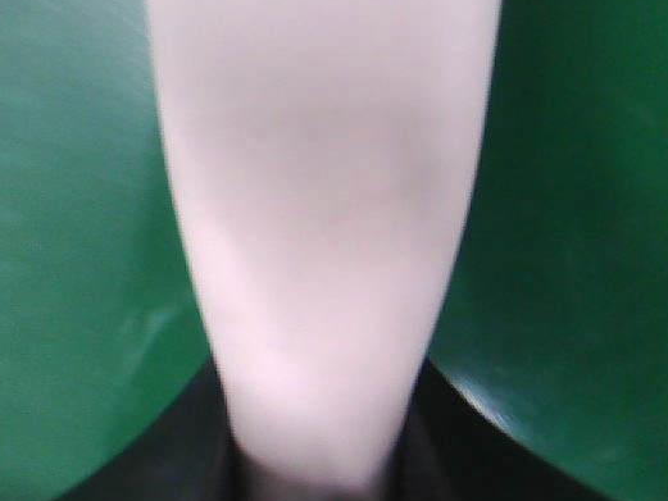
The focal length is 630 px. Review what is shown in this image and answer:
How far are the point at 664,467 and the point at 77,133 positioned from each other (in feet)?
0.758

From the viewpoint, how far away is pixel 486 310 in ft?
0.706

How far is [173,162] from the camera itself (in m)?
0.084

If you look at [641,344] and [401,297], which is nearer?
[401,297]

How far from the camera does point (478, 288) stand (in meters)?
0.212

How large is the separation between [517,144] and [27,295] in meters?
0.172

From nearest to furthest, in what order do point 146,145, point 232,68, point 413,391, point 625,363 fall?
point 232,68 < point 413,391 < point 146,145 < point 625,363

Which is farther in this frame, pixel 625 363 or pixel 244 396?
pixel 625 363

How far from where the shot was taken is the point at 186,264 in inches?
8.40

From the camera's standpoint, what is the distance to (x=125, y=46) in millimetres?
188

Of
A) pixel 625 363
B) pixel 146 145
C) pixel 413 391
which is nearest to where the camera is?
pixel 413 391

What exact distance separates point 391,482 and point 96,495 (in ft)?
0.134

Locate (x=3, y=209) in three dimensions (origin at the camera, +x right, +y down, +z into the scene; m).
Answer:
(-0.111, -0.014, 0.210)

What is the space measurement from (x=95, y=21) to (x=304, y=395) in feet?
0.497

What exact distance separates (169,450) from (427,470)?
0.102 ft

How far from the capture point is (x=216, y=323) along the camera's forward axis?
3.34 inches

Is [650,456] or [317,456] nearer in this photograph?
[317,456]

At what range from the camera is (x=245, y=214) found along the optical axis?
0.256 ft

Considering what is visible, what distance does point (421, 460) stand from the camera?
0.264ft

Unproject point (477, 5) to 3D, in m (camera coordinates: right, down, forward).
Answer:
(0.020, -0.034, 0.088)

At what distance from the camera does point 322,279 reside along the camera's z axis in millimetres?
80

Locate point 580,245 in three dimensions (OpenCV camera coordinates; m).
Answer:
(0.077, -0.002, 0.204)

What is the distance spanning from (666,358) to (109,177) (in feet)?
0.631
